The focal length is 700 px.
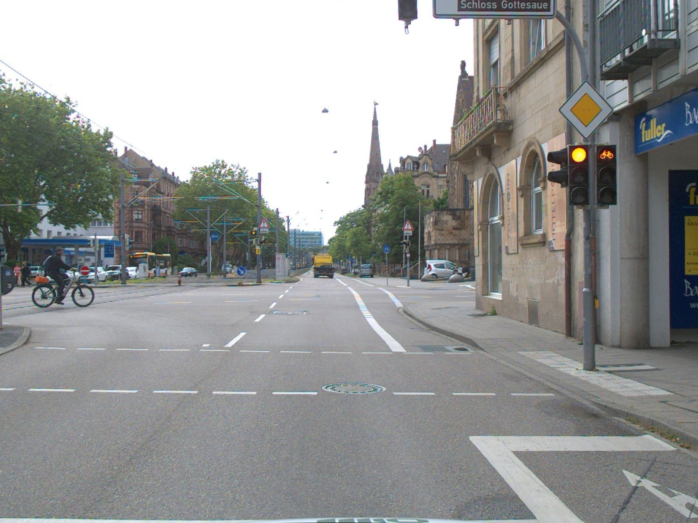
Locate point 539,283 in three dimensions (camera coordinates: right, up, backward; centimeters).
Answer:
(425, -47, -1581)

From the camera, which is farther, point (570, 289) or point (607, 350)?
point (570, 289)

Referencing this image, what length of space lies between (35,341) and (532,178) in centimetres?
1140

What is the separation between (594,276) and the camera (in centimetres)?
1275

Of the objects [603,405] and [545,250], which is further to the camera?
[545,250]

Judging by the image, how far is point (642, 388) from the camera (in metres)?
8.47

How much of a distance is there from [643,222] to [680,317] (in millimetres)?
1772

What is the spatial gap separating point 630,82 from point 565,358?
175 inches

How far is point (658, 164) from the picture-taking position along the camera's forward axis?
12.4m

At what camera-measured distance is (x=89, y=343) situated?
12774 millimetres

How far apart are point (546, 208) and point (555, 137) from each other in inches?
59.5

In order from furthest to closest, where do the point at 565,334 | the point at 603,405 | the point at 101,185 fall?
the point at 101,185, the point at 565,334, the point at 603,405

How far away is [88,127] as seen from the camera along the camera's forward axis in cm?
7390

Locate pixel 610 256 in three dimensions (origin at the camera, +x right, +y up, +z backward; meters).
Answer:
(4.60, 0.09, -12.47)

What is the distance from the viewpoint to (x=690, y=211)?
1247 cm

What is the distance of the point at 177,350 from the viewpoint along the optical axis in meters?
12.0

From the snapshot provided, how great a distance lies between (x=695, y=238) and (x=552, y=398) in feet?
20.4

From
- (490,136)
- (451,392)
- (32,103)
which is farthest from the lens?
(32,103)

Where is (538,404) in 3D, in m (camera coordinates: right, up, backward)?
(2.05, -1.47, -7.65)

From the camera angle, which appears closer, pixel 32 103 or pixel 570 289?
pixel 570 289

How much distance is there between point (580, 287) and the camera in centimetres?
1325

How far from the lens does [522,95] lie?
55.5 feet

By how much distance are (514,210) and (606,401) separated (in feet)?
34.1
